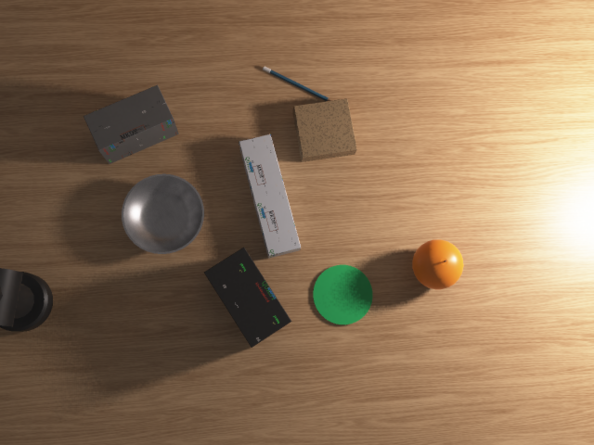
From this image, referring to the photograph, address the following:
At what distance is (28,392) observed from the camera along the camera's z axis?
1005mm

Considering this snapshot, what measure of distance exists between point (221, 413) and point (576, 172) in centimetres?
70.3

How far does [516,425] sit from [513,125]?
1.609 ft

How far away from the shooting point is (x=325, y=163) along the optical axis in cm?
110.1

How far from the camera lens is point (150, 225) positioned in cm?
105.9

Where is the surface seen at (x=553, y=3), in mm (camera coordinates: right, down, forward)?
(452, -387, 1182)

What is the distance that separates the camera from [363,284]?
3.494 ft

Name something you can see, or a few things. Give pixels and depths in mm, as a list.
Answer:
- bowl [162,213]: 1063 mm
- box [131,124]: 1010 mm

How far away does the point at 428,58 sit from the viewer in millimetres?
1147

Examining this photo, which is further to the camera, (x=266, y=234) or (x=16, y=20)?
(x=16, y=20)

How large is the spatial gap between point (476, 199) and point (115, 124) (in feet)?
1.93

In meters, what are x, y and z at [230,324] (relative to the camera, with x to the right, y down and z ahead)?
(-0.103, 0.159, 1.043)

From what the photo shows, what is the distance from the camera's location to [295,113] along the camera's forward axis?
1082 mm

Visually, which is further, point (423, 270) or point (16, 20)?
point (16, 20)

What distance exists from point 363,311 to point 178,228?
32.0cm

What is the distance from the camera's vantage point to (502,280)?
1086 mm

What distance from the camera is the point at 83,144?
1.08 metres
